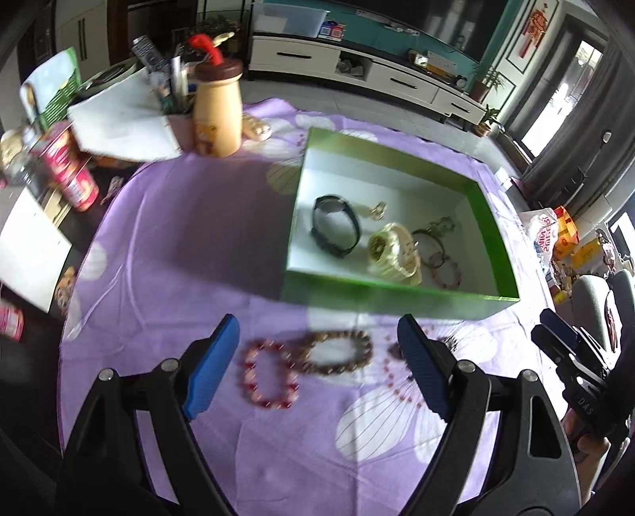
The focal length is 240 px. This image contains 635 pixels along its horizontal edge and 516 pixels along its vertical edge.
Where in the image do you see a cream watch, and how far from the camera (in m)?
(392, 254), 0.249 m

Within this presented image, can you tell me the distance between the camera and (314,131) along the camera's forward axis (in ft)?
0.943

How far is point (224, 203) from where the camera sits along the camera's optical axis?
0.920ft

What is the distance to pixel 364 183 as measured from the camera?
0.353 meters

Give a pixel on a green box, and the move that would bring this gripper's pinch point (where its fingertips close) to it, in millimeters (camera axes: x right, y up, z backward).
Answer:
[349, 291], offset (27, 2, -69)

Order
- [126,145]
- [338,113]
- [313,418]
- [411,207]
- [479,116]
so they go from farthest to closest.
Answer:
[479,116] → [338,113] → [411,207] → [126,145] → [313,418]

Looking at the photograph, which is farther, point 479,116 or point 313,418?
point 479,116

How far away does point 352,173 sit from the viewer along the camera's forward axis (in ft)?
1.123

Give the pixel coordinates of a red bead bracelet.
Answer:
(268, 376)

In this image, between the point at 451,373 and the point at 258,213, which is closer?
the point at 451,373

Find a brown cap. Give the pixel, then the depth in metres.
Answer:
(219, 70), 0.217 metres

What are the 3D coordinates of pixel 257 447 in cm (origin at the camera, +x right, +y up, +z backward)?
(-5.3, -17.1, -15.8)

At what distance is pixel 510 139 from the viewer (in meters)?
1.963

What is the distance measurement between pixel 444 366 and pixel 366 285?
0.376ft

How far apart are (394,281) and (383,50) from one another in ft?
6.980

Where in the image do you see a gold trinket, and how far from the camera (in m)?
(377,210), 0.316 m

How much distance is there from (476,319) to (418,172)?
0.224 meters

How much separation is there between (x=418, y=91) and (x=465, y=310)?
1950 mm

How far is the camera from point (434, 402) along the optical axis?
0.225 feet

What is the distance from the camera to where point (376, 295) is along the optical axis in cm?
20.3

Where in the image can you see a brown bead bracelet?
(339, 351)

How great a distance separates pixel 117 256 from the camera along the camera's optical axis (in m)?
0.211

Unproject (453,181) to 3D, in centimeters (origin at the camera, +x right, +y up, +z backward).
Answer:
(21.3, 10.9, -32.9)
